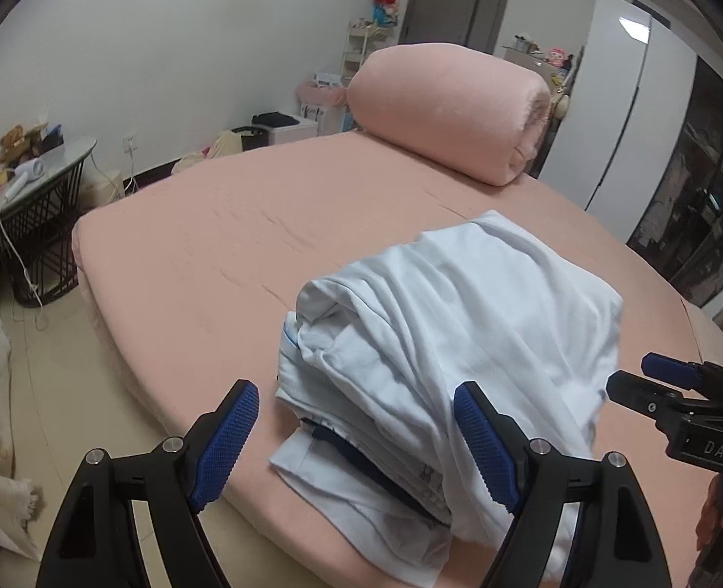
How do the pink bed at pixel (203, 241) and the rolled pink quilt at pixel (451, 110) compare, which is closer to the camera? the pink bed
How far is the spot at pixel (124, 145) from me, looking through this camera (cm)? 116.6 cm
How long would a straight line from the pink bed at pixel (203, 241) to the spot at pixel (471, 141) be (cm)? 66.6 cm
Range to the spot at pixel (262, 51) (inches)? 53.8 in
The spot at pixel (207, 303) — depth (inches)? 11.2 in
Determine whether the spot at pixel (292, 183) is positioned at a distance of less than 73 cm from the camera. yes
